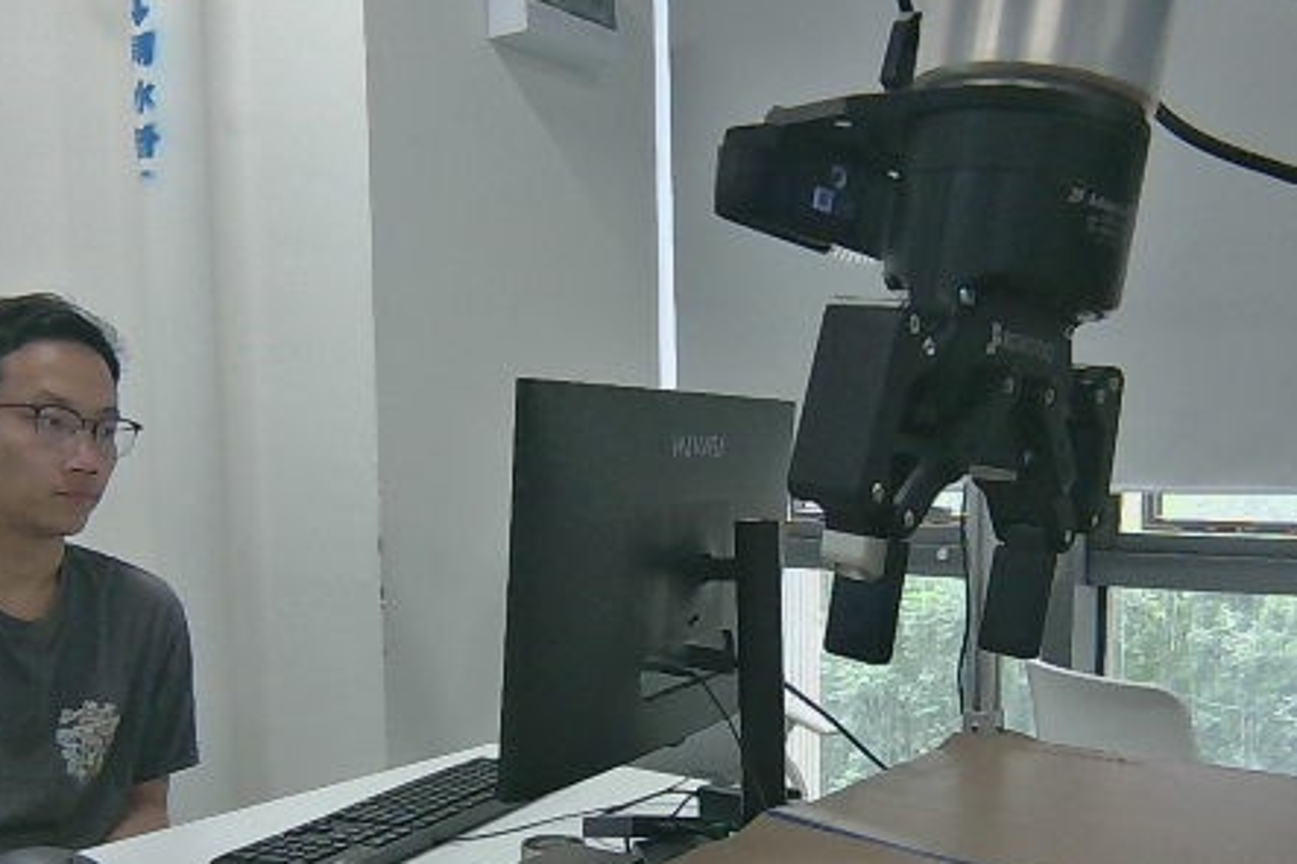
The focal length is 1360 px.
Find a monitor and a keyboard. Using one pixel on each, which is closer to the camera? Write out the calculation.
Monitor: pixel (642, 596), depth: about 114.9 cm
Keyboard: pixel (349, 844), depth: about 127.8 cm
Compare the depths: 114.9 < 127.8
Closer: monitor
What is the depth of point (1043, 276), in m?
0.398
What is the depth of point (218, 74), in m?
2.300
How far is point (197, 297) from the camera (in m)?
2.333
